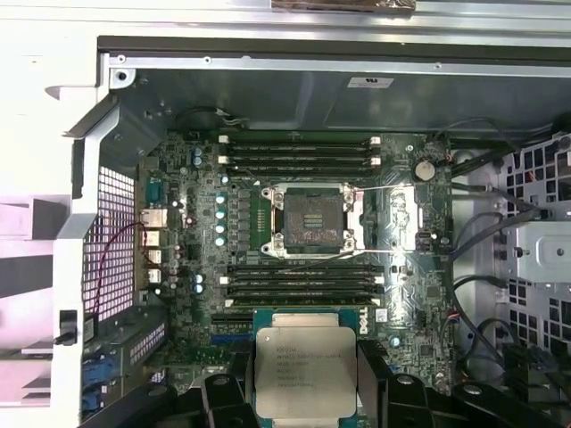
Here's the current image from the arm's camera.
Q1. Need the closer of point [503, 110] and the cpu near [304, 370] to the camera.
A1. The cpu near [304, 370], I think.

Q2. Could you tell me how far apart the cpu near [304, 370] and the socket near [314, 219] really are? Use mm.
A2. About 219 millimetres apart.

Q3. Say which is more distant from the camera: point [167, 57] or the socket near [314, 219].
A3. The socket near [314, 219] sits farther back.

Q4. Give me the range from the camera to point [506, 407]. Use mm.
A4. Around 94 millimetres.

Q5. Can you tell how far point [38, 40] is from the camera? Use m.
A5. Its depth is about 0.370 metres.

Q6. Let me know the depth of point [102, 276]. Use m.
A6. 0.250 metres or so.

